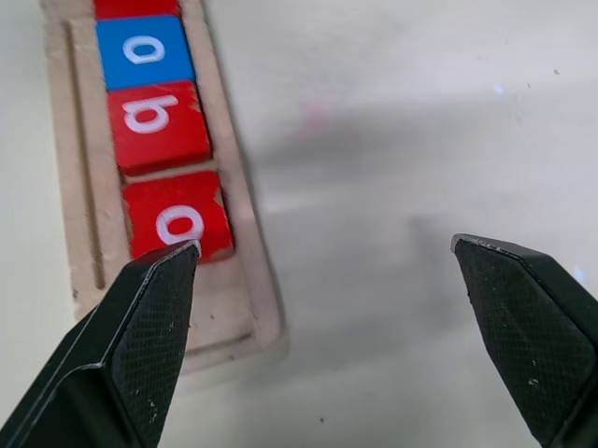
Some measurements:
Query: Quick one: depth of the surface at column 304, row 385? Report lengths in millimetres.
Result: 132
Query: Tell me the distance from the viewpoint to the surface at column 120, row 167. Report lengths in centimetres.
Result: 13.2
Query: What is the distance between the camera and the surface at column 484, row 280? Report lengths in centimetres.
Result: 8.8
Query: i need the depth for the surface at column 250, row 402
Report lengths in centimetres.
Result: 12.7
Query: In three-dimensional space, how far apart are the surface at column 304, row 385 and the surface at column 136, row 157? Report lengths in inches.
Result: 4.0
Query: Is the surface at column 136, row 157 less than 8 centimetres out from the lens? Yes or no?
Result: no
